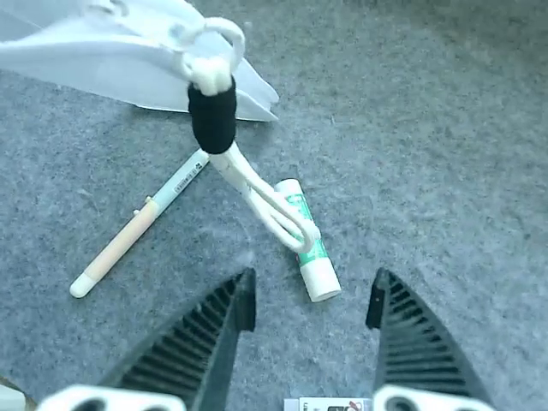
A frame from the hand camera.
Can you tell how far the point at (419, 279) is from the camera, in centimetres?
24.3cm
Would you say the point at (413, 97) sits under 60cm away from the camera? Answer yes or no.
yes
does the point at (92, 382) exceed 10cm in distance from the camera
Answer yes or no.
yes
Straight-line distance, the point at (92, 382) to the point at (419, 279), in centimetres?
21.0cm
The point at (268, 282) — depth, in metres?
0.251m
